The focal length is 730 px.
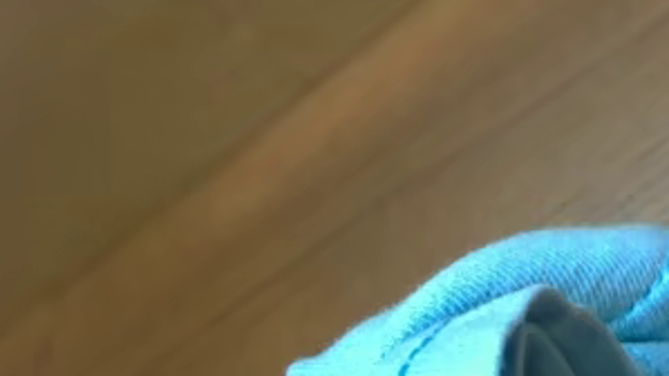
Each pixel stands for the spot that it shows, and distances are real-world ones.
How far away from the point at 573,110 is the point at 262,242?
315mm

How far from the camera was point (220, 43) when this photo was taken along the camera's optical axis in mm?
651

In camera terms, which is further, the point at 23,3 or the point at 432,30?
the point at 432,30

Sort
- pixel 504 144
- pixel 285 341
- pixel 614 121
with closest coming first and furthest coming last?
pixel 614 121, pixel 504 144, pixel 285 341

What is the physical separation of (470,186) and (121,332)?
417 mm

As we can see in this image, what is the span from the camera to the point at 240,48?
26.12 inches

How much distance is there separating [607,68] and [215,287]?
1.360 feet

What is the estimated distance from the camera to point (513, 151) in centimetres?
58.0

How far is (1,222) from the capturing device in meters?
0.743

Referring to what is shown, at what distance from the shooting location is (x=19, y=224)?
2.481 feet

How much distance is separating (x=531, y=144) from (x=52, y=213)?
489 mm

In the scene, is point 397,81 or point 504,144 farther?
point 397,81

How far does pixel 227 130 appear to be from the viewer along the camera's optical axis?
0.745 m

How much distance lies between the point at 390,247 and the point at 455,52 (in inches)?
7.24

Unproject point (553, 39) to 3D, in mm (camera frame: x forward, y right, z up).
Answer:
(591, 181, 123)

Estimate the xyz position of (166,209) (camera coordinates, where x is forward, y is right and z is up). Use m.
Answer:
(0.807, -0.185, -0.023)

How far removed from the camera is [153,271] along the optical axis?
0.784 m

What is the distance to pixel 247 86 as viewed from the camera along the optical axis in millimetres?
704

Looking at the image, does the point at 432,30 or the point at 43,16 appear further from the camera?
the point at 432,30

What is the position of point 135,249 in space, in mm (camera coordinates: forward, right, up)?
(815, -221, -68)

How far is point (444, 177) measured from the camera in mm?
610

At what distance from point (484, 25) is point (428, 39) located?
0.056m

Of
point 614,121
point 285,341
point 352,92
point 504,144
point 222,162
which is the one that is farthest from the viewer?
point 222,162
